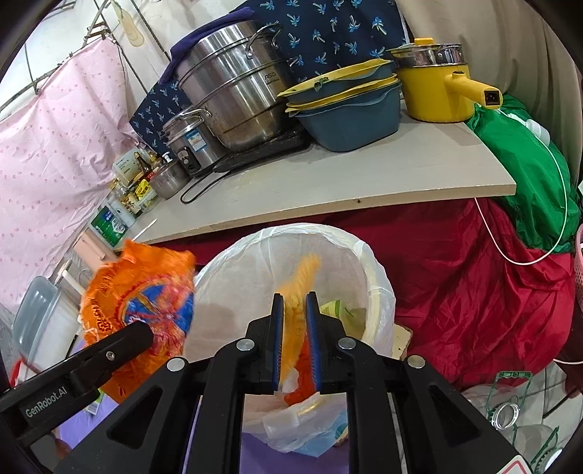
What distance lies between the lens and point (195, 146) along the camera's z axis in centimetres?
67.0

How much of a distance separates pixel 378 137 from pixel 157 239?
1.929ft

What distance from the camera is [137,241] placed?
25.35 inches

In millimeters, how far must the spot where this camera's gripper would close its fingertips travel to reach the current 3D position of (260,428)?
109

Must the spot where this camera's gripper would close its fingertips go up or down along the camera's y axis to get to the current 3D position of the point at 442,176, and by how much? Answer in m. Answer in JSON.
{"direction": "up", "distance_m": 0.121}

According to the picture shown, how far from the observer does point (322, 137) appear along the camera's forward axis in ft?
1.245

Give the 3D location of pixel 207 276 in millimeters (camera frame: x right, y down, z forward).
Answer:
(-119, 43, 296)

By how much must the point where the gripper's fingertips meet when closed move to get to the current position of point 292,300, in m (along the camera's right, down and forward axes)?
(-0.001, -0.004, 0.002)

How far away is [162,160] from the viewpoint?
3.339ft

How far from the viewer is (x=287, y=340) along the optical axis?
0.415 feet

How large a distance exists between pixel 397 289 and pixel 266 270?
36.3cm

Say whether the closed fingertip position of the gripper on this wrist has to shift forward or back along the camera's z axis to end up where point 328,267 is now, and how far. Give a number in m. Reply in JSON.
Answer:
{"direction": "forward", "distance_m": 0.183}

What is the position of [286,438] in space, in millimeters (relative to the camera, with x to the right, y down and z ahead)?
(-5, 155, 132)

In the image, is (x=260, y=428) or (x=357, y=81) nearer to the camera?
(x=260, y=428)

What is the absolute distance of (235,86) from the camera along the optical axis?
393 millimetres

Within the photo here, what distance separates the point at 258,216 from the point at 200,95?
357 millimetres

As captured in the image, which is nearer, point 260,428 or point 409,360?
point 409,360

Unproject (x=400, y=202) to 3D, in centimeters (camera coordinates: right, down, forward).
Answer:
(12.8, -5.1, 24.4)

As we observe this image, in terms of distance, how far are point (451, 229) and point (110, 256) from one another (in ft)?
3.925

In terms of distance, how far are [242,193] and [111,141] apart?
1.118 metres

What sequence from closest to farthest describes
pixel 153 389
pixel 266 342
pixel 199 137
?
pixel 153 389, pixel 266 342, pixel 199 137

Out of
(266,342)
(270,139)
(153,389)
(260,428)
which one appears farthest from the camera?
(270,139)

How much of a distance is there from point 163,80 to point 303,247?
556mm

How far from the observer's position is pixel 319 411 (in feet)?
0.431

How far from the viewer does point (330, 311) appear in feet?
1.113

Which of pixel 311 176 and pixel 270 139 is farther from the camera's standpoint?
pixel 270 139

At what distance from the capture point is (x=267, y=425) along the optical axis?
0.131 metres
